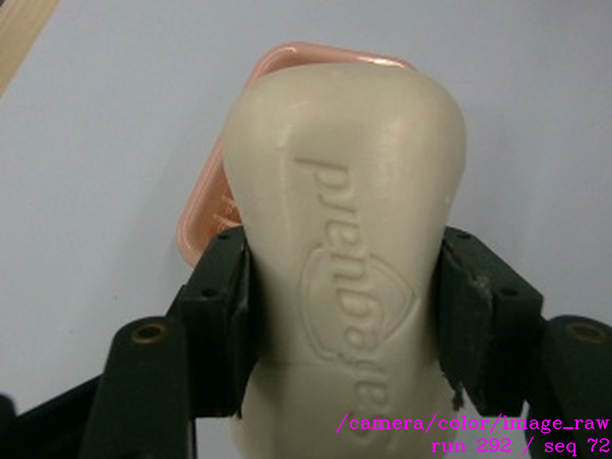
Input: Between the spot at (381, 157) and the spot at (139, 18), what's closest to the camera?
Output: the spot at (381, 157)
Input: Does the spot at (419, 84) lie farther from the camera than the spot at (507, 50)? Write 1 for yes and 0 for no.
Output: 0
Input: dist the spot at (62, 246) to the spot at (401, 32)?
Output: around 232mm
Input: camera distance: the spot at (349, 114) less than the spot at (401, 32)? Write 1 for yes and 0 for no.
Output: 1
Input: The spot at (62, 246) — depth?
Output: around 248mm
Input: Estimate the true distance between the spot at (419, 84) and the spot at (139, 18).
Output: around 284mm
